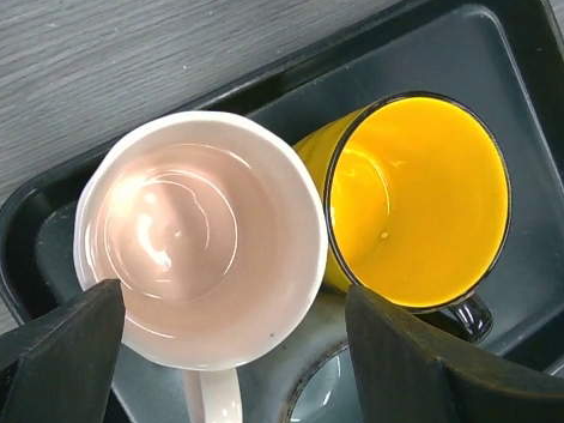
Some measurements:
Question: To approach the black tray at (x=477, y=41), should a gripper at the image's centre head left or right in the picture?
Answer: right

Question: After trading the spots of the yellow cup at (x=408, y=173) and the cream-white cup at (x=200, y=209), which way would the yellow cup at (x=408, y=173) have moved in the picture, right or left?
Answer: left

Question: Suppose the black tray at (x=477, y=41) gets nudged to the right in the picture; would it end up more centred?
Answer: no

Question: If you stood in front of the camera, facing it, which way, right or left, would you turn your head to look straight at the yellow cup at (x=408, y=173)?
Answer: left

